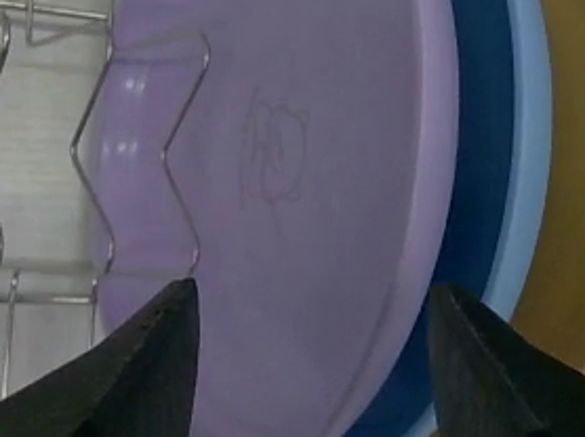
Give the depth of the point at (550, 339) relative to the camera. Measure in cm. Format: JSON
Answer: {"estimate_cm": 20.9}
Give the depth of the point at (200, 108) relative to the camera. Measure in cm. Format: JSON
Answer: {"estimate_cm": 26.9}
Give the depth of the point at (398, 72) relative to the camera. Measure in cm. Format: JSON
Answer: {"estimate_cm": 18.9}
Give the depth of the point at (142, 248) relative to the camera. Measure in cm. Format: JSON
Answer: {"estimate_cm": 28.5}
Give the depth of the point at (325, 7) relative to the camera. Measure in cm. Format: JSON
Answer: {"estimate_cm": 21.8}
